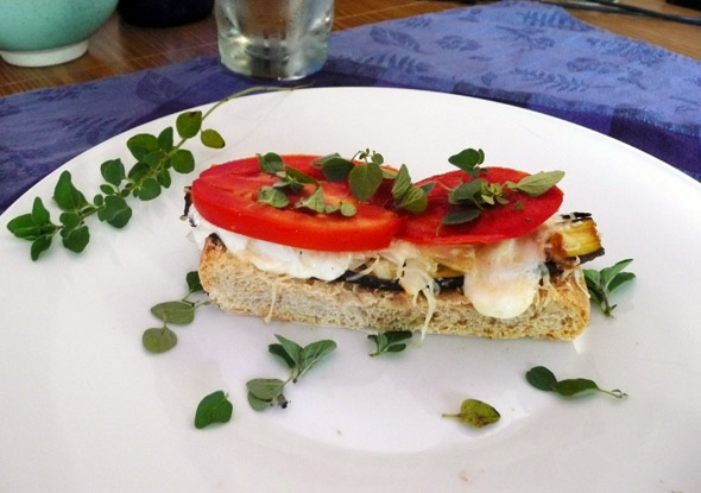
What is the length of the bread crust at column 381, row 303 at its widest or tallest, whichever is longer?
Roughly 0.125 meters.

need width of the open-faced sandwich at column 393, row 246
Roughly 0.051 meters.

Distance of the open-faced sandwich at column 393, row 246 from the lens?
Roughly 0.326 meters.

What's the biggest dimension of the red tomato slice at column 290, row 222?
Roughly 0.065 meters.

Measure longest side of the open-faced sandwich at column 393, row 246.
Roughly 0.130 meters.

